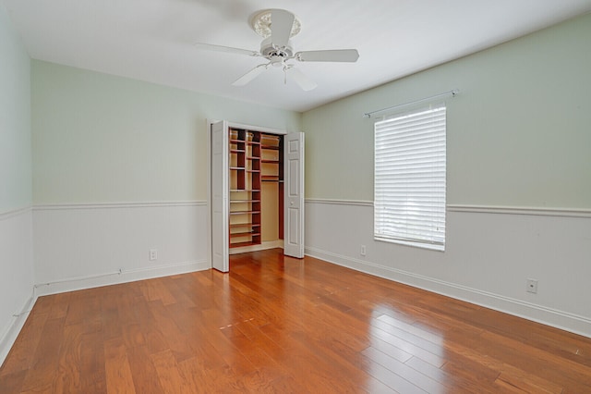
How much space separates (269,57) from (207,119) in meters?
2.01

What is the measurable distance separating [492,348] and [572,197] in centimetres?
135

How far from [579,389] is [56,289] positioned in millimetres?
4436

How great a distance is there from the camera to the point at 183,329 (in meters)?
2.36

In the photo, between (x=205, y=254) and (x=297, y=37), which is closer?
(x=297, y=37)

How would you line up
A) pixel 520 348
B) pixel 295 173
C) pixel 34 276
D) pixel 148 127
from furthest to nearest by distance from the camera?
pixel 295 173, pixel 148 127, pixel 34 276, pixel 520 348

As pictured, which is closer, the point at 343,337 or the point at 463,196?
the point at 343,337

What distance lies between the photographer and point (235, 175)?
16.3ft

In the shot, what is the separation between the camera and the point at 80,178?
331 cm

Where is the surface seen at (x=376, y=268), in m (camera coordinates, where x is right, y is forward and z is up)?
(1.06, 3.88, -0.94)

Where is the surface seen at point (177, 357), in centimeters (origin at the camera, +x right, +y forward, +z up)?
(-79, 197, -107)

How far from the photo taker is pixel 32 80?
306 centimetres

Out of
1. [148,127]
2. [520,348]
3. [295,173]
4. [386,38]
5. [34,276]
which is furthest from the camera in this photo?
[295,173]

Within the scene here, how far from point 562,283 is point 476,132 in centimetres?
146

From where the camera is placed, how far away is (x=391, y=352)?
6.66ft

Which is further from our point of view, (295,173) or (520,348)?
(295,173)

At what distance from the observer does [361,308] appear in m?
2.79

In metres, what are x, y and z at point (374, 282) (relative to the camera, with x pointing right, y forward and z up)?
(0.96, 3.57, -1.03)

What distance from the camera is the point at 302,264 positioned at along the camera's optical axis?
4.44m

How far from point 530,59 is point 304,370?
3070mm

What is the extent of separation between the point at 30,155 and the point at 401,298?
406cm

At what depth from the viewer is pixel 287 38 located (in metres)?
2.07

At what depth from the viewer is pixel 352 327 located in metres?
2.39
